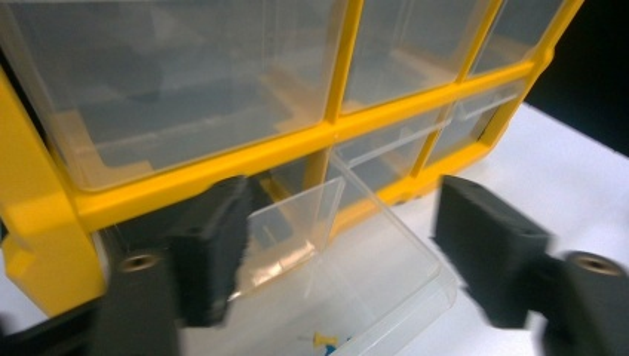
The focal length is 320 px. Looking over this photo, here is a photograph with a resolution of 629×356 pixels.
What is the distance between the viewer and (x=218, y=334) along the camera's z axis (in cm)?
19.7

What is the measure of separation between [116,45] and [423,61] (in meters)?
0.161

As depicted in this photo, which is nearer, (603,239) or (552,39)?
(552,39)

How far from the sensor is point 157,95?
11.0cm

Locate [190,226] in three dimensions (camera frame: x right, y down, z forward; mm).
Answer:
(-28, 11, 73)

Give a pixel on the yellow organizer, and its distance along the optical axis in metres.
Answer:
(224, 157), 0.143 metres

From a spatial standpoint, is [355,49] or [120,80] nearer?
[120,80]

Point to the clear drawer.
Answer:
[356, 273]

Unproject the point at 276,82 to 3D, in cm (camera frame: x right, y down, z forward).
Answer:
(-1.5, -4.0, 13.7)

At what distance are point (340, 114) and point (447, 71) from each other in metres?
0.094

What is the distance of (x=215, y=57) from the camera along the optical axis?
4.49 inches

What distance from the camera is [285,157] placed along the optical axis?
16.0cm

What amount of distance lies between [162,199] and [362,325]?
155mm

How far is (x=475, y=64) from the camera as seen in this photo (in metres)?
0.231

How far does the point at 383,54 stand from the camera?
0.540 feet

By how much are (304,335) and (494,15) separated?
0.236 metres

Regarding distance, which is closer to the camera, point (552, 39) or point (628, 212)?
point (552, 39)

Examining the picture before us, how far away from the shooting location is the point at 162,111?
0.115 m

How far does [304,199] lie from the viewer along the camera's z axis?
16.2cm
